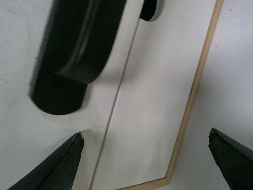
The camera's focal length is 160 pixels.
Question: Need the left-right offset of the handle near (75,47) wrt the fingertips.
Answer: Left by 3.0 centimeters

